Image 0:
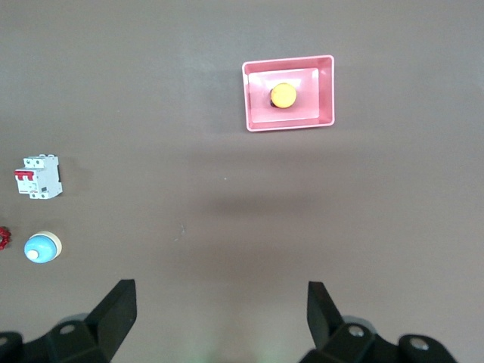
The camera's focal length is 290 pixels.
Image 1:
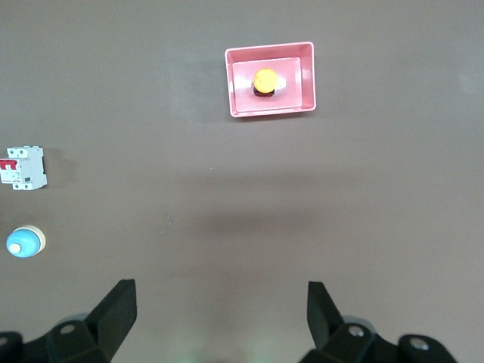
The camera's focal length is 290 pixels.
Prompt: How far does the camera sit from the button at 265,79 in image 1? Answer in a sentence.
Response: The range from the camera to the button at 265,79 in image 1 is 46.6 cm.

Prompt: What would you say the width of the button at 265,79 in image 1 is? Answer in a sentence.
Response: Edge to edge, the button at 265,79 in image 1 spans 3.8 cm.

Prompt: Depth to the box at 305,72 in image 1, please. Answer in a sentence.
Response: The box at 305,72 in image 1 appears at a camera distance of 51.6 cm.

